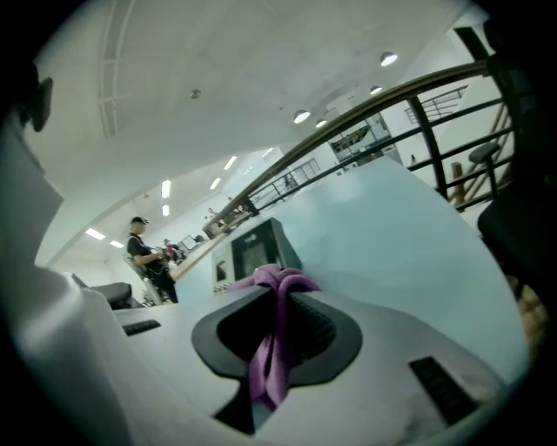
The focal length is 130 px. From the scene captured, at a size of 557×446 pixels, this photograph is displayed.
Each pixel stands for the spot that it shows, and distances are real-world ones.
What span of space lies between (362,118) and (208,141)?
3.157m

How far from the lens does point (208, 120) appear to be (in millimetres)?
2454

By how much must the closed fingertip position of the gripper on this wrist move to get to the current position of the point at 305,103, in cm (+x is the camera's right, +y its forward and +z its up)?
(96.6, 371.5, 437.1)

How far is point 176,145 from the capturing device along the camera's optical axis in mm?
1989

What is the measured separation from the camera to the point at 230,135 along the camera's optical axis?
2959 mm

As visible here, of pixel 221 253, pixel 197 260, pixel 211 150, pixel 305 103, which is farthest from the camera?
pixel 305 103

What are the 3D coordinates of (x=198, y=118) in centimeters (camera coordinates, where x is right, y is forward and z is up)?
(-185.2, 226.6, 235.6)

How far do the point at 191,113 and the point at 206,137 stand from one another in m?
0.693

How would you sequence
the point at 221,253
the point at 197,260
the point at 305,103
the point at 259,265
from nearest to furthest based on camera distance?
the point at 259,265 → the point at 221,253 → the point at 197,260 → the point at 305,103

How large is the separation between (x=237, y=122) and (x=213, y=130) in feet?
2.762

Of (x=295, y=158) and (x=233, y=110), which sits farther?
(x=233, y=110)

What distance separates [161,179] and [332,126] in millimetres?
2701

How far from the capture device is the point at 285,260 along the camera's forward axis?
0.164 meters

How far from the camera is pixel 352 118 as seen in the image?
524 millimetres

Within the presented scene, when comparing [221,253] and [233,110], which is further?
[233,110]

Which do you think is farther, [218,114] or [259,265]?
[218,114]

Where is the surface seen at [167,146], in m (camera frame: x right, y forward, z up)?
(-2.149, 1.858, 1.420)

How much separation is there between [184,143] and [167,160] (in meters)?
0.531

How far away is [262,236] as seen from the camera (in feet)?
0.629

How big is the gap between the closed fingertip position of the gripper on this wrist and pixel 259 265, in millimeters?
71

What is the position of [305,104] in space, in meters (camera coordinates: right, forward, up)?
(0.940, 3.907, 4.312)

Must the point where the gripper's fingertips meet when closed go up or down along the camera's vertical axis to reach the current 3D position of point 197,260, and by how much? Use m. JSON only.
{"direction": "down", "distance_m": 0.384}

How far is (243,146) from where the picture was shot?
3.308 meters

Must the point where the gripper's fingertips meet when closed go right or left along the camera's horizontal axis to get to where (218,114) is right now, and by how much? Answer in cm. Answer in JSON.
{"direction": "left", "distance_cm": 153.9}

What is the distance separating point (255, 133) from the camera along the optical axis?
3614mm

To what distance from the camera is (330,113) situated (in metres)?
4.646

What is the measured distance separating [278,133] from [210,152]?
306.7 cm
